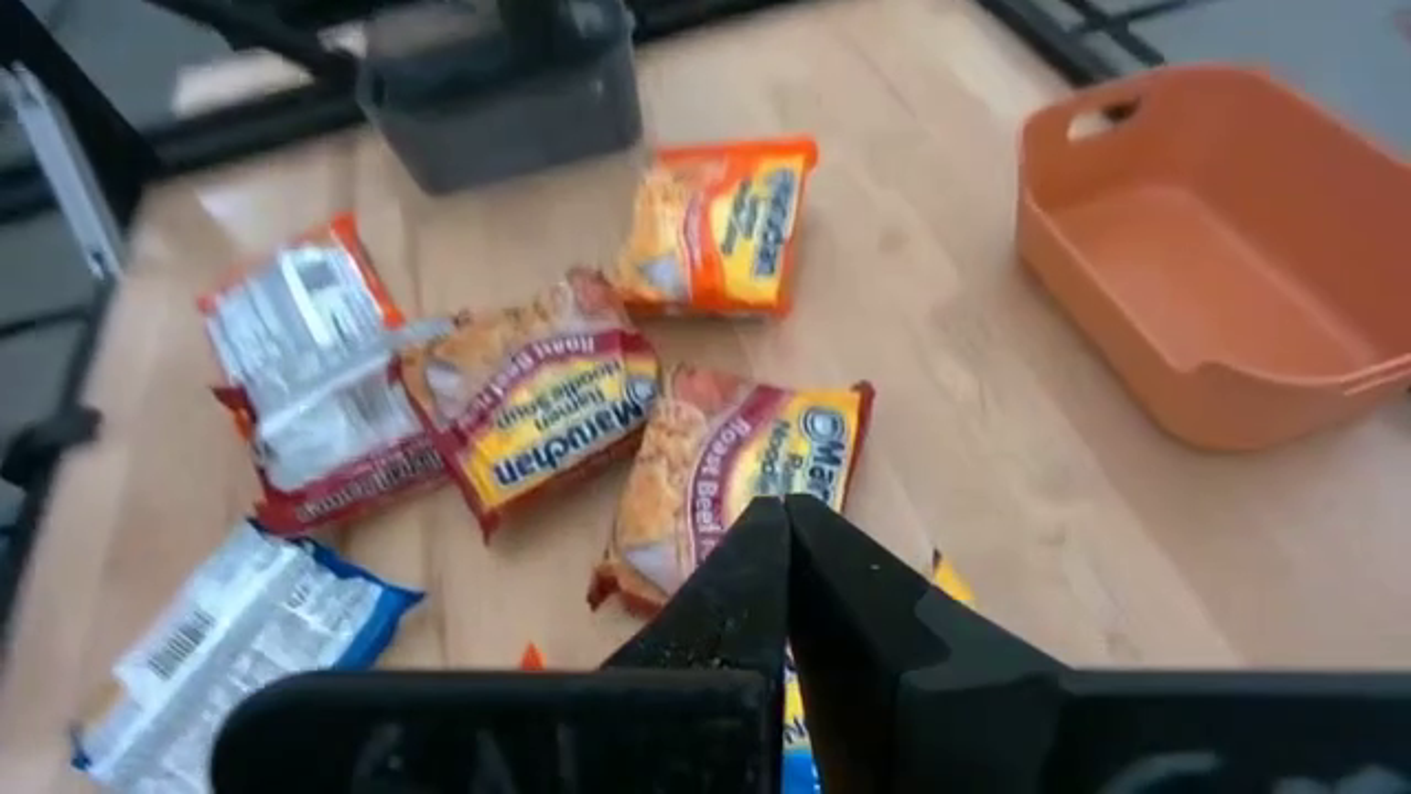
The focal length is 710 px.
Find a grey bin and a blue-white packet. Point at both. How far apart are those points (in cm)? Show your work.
Grey bin: at (492, 106), depth: about 48.1 cm
Blue-white packet: at (281, 614), depth: about 32.2 cm
Difference in the image plane: about 30.1 cm
Depth difference = 48.1 - 32.2 = 15.9 cm
Total distance = sqrt(difference in the image plane^2 + depth difference^2) = sqrt(30.1^2 + 15.9^2) = 34.0 cm
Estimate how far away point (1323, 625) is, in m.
0.292
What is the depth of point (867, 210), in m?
0.467
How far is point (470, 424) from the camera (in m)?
0.349
